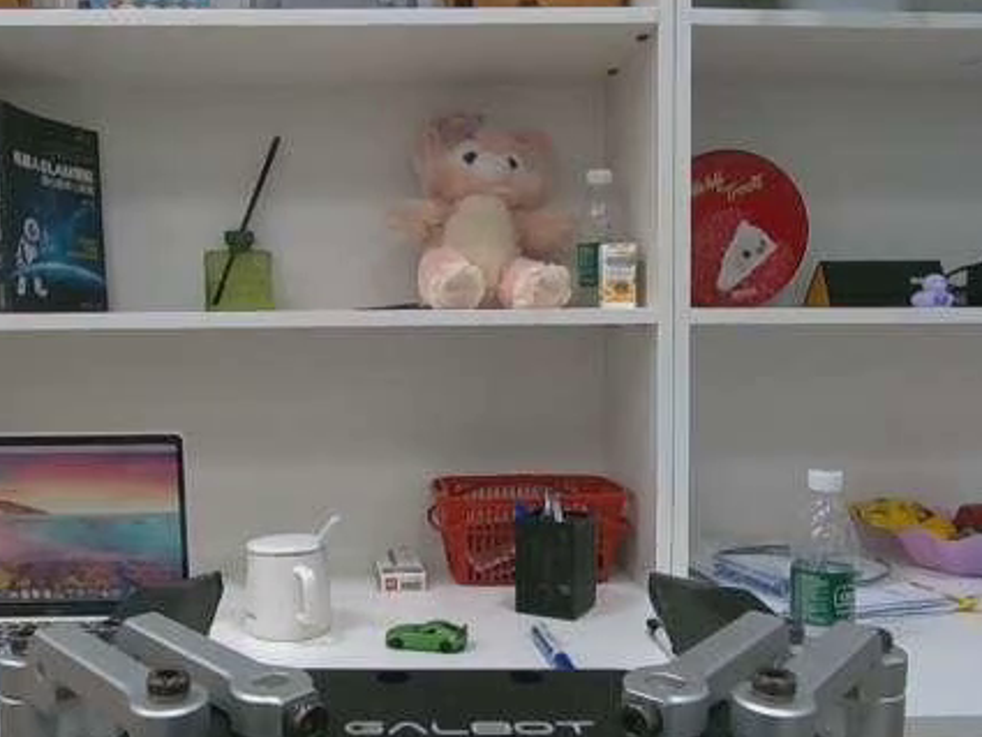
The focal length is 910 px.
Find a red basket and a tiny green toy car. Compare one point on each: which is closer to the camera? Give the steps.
Red basket: pixel (474, 509), depth: about 112.0 cm
Tiny green toy car: pixel (437, 636), depth: about 89.8 cm
Compare the depths: 89.8 < 112.0
Closer to the camera: tiny green toy car
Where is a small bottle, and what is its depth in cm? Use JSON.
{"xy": [832, 578], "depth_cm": 87.0}
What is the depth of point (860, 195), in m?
1.286
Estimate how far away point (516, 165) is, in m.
1.185
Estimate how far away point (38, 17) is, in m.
1.017
